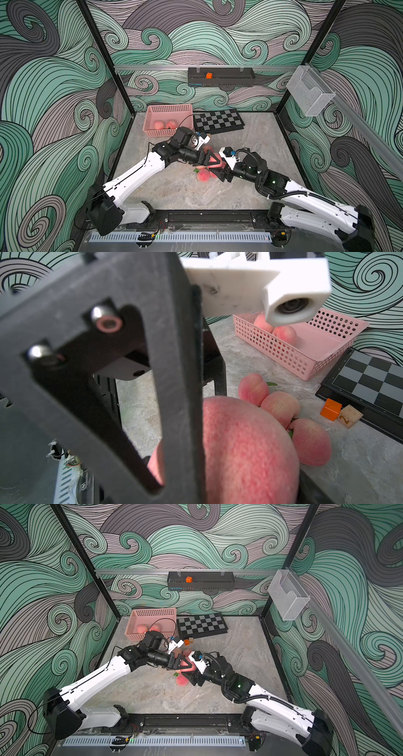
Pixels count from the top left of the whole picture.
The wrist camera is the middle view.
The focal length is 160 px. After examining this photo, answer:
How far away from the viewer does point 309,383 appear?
1.345ft

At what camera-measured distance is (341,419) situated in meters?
0.323

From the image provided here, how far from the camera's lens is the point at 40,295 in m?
0.048

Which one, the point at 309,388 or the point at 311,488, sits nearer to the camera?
the point at 311,488

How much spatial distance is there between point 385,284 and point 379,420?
355 millimetres

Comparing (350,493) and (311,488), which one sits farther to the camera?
(350,493)

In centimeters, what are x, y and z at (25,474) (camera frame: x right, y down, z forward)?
(-37.2, 19.0, 37.2)

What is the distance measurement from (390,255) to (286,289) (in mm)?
591

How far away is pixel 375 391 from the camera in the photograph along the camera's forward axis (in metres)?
0.322

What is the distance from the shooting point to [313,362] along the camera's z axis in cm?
36.4

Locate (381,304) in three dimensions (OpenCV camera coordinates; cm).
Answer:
(51.0, -19.5, 40.2)

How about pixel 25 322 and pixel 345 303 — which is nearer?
pixel 25 322

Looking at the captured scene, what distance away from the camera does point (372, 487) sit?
250mm

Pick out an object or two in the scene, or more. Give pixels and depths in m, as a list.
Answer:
- small orange cube (331, 412): 0.326 m
- tan cube (350, 417): 0.305 m

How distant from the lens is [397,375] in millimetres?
338

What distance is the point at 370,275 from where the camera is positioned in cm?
40.2

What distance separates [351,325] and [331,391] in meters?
0.261

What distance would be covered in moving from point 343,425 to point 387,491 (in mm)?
113
